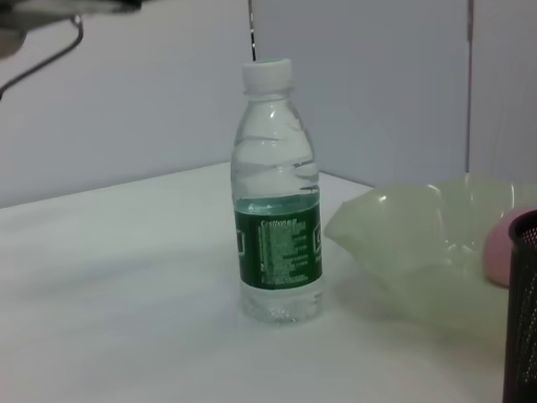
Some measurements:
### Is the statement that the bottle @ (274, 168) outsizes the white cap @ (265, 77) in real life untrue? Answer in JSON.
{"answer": "no"}

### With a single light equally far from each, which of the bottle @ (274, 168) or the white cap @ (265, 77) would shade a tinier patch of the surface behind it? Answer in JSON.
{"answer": "the white cap"}

